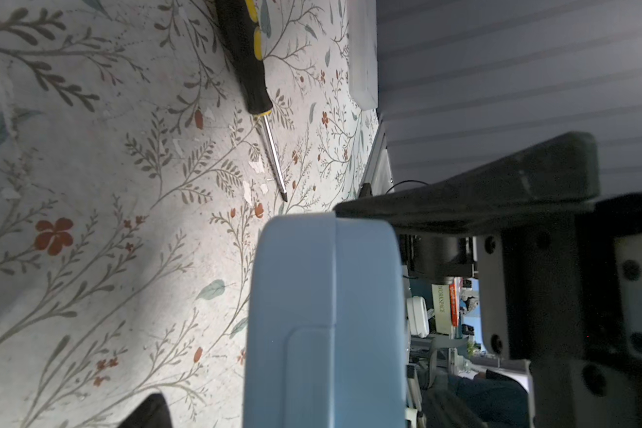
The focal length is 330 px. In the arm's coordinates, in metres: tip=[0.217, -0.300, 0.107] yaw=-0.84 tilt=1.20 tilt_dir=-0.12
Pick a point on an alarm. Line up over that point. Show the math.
Alarm: at (323, 362)
Going straight down, the gripper lands at: (98, 374)
Gap right in the picture ~ -0.021 m (measured in the arm's xy plane; from this camera angle, the point appears right of the landing spot)
Gap up in the picture ~ 0.017 m
Picture right, in the arm's axes = (cos(yaw), sin(yaw)) = (cos(-0.84), sin(-0.84)) = (0.667, -0.745)
Picture up, in the arm's axes = (-sin(yaw), cos(yaw)) = (0.745, 0.667)
Move = gap right * picture right + gap up * picture up = -0.021 * (0.667, -0.745) + 0.017 * (0.745, 0.667) = (-0.001, 0.027) m
Goal = tip + move = (0.217, -0.300) + (-0.001, 0.027) = (0.216, -0.273) m
Distance to move = sqrt((-0.001)**2 + 0.027**2) = 0.027 m
Already lined up (within 0.02 m)? 0.027 >= 0.02, so no
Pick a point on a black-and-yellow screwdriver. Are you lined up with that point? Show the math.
Black-and-yellow screwdriver: at (244, 43)
Going straight down, the gripper lands at: (98, 374)
Gap right in the picture ~ 0.058 m
Gap up in the picture ~ 0.177 m
Picture right, in the arm's axes = (cos(yaw), sin(yaw)) = (cos(-0.84), sin(-0.84)) = (0.667, -0.745)
Picture up, in the arm's axes = (-sin(yaw), cos(yaw)) = (0.745, 0.667)
Move = gap right * picture right + gap up * picture up = 0.058 * (0.667, -0.745) + 0.177 * (0.745, 0.667) = (0.171, 0.075) m
Goal = tip + move = (0.217, -0.300) + (0.171, 0.075) = (0.388, -0.225) m
Distance to move = sqrt(0.171**2 + 0.075**2) = 0.187 m
Lined up (within 0.02 m)? 0.187 >= 0.02, so no
